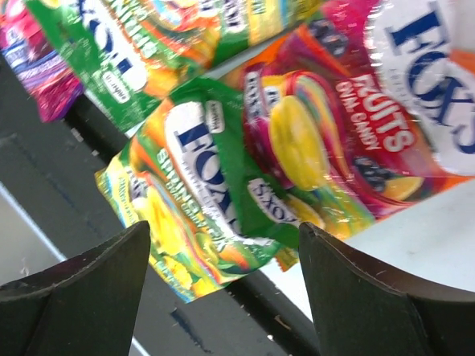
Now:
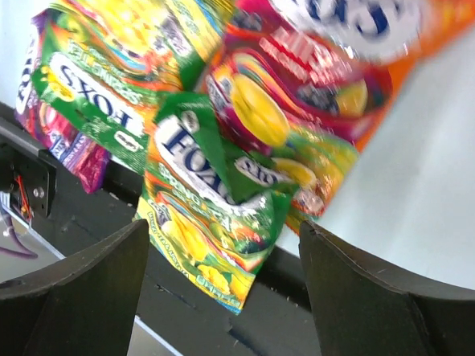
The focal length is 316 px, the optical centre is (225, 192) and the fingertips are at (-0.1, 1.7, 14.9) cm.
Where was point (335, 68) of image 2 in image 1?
[408, 156]
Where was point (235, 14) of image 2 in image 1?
[315, 18]
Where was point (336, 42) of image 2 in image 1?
[426, 136]
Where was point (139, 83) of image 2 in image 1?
[162, 36]
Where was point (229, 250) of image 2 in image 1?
[208, 262]
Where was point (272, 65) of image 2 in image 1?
[340, 114]
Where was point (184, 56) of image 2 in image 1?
[231, 33]
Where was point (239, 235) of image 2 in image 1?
[227, 257]
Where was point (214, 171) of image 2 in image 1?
[226, 188]
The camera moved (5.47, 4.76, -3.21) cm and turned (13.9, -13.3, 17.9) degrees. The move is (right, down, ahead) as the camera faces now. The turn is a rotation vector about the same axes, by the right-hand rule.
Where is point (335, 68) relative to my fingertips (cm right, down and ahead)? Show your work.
Match in image 1: (408, 156)
Lens distortion: small
With the camera's turn undone = (408, 156) rotated by (-13.9, 13.3, -17.9) degrees = (504, 157)
Disparity in x = 504 - 335 = 169 px
Pixels from centre = 504 - 225 = 279 px
Depth = (focal length × move right - pixels from centre × move ahead) / disparity = (316 × 5.47 - 279 × (-3.21)) / 169 = (1728.52 - (-895.59)) / 169 = 2624.11 / 169 = 15.5 cm
Right of the camera = (x - centre x) × depth / focal length = (335 - 225) × 15.5 / 316 = 5.4 cm
Down from the camera = (y - centre y) × depth / focal length = (68 - 192) × 15.5 / 316 = -6.1 cm
From the fingertips = (right, down, depth) - fingertips = (5.4, -6.1, 15.5) - (-0.1, 1.7, 14.9) = (5.5, -7.8, 0.6) cm
Would the fingertips close on that exact spot? no
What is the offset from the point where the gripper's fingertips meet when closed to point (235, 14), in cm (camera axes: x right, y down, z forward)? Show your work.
Match in image 1: (315, 18)
Lens distortion: small
With the camera's turn undone = (315, 18) rotated by (-13.9, 13.3, -17.9) degrees = (339, 69)
Disparity in x = 339 - 235 = 104 px
Pixels from centre = 339 - 225 = 114 px
Depth = (focal length × move right - pixels from centre × move ahead) / disparity = (316 × 5.47 - 114 × (-3.21)) / 104 = (1728.52 - (-365.94)) / 104 = 2094.46 / 104 = 20.1 cm
Right of the camera ≈ 0.6 cm
Down from the camera ≈ -11.5 cm
From the fingertips = (right, down, depth) - fingertips = (0.6, -11.5, 20.1) - (-0.1, 1.7, 14.9) = (0.7, -13.2, 5.2) cm
Would the fingertips close on that exact spot? no
